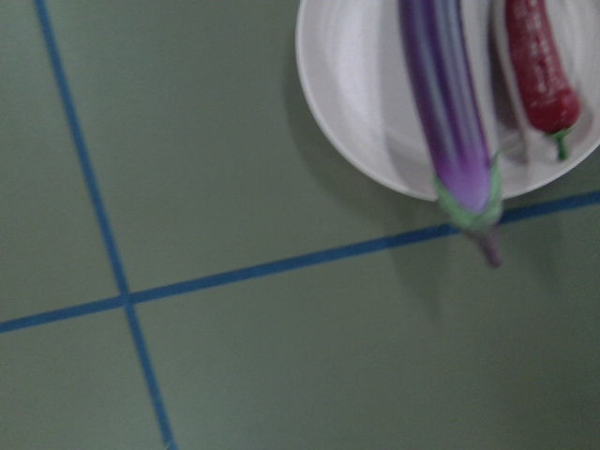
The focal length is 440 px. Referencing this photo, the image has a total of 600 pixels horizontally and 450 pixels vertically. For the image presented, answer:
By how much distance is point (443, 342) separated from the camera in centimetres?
34.6

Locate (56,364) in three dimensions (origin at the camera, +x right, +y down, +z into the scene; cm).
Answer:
(-22.2, 12.5, 39.7)

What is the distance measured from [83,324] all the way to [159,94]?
214mm

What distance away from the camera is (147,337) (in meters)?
0.381

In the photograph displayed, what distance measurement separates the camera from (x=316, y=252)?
0.355 meters

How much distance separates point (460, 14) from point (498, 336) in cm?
23.7

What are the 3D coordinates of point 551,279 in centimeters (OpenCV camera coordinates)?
(19.0, 4.0, 32.9)

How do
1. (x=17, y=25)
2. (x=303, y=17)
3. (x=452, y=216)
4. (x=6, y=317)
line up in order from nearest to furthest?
(x=452, y=216) → (x=303, y=17) → (x=17, y=25) → (x=6, y=317)

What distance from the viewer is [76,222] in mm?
382

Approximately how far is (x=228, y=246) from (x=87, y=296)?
0.452 ft

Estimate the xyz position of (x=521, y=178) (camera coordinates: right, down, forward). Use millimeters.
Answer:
(154, -34, 304)

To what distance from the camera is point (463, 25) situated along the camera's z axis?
0.953ft

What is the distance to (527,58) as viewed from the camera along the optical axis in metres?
0.305

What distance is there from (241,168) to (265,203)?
3.5 cm

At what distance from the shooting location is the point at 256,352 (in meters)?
0.369

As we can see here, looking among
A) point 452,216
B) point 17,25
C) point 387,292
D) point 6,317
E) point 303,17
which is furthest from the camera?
point 6,317

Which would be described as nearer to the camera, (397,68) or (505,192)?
(505,192)

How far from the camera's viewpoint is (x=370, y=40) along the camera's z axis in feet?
1.075

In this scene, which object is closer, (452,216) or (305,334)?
(452,216)

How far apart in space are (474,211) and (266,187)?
0.161 meters

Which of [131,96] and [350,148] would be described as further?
[131,96]

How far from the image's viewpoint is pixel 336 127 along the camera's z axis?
0.319m

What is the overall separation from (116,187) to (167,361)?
157 millimetres
